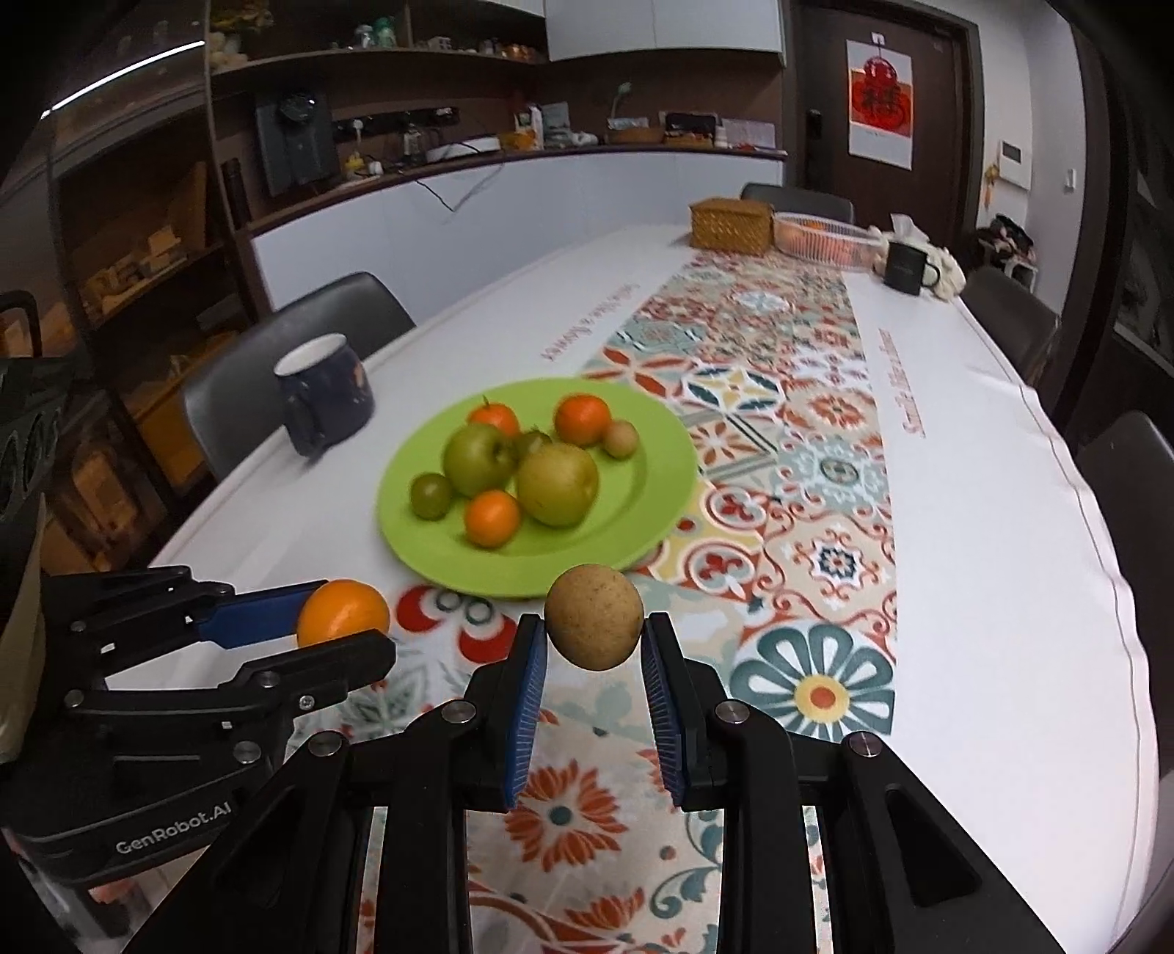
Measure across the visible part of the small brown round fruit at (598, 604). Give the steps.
True size ≈ 2.7 cm
Endpoints: (572, 664), (614, 569)
Size in pixels = √((614 - 572)² + (664 - 569)²) = 104 px
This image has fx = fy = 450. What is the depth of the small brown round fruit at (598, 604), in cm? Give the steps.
Depth = focal length · true size / size in pixels = 450 · 2.7 / 104 = 11.7 cm
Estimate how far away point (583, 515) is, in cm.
26.5
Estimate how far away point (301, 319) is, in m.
0.478
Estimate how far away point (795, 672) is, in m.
0.202
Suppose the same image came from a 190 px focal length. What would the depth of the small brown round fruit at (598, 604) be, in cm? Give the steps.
Depth = focal length · true size / size in pixels = 190 · 2.7 / 104 = 4.9 cm
